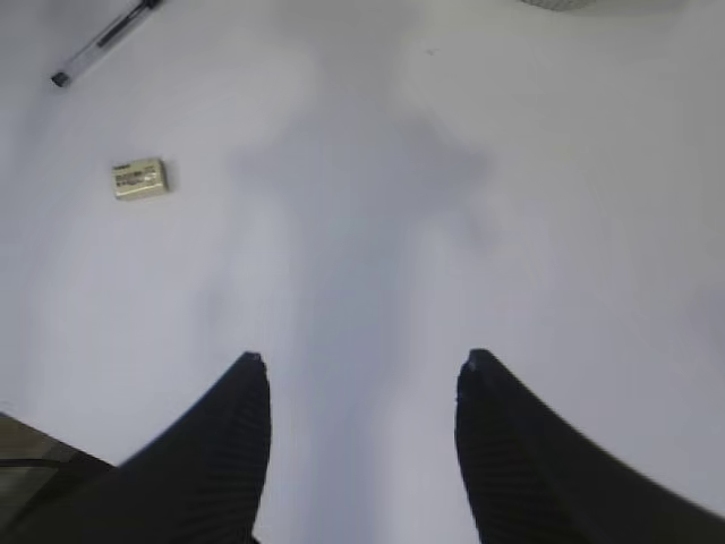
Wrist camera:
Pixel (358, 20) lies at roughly 0.39 metres from the camera.
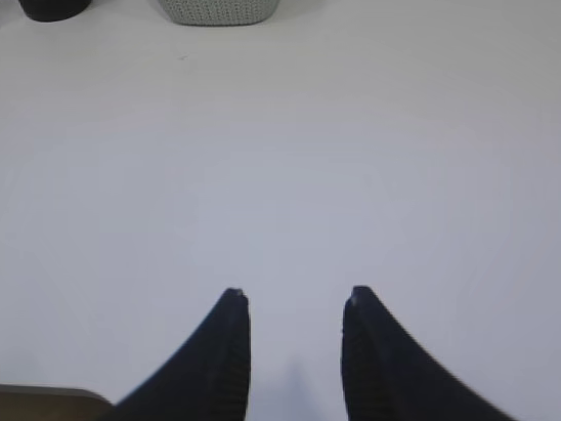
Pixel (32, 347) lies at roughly 0.35 metres from the camera.
